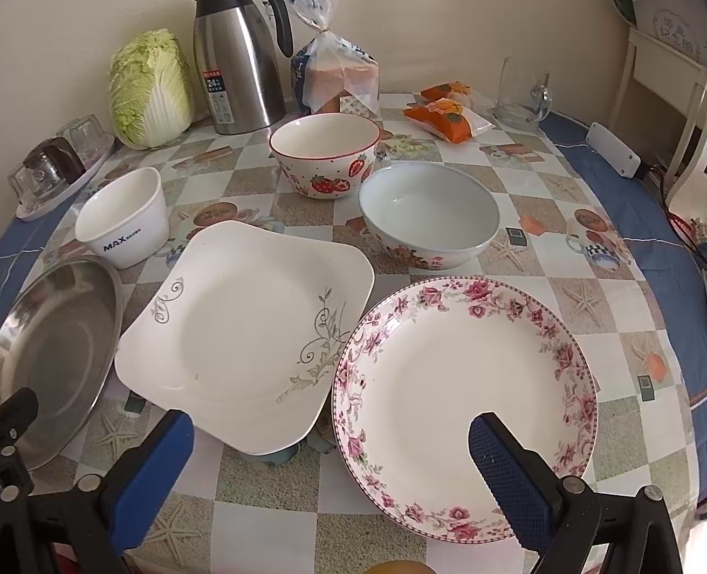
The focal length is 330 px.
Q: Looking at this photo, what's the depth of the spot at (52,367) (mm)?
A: Roughly 223 millimeters
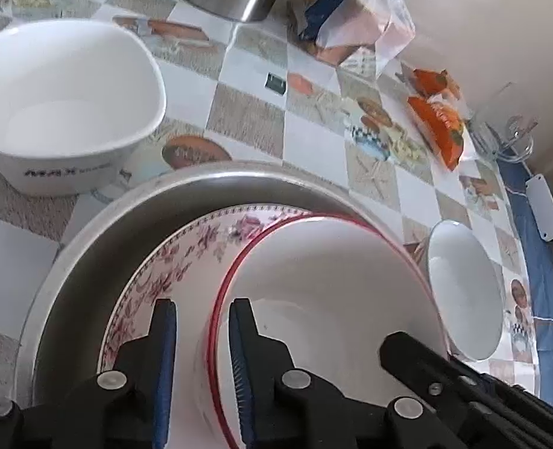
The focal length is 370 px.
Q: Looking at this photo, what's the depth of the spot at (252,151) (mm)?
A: Roughly 287 millimeters
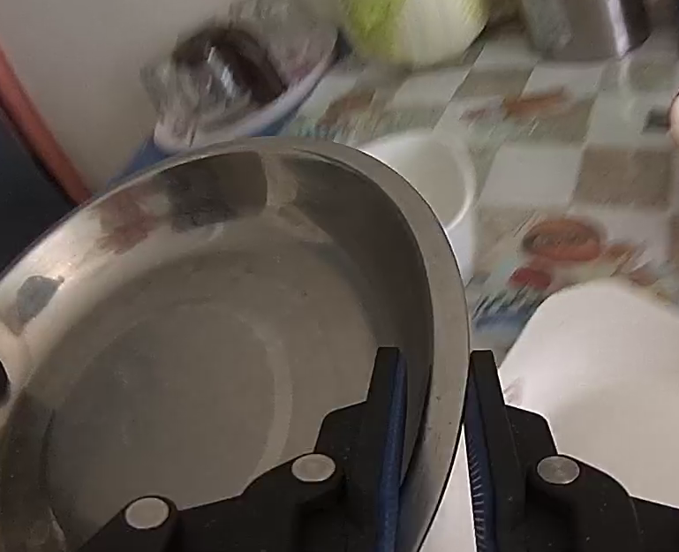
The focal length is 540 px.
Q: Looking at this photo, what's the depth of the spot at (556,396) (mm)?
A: Roughly 244 millimeters
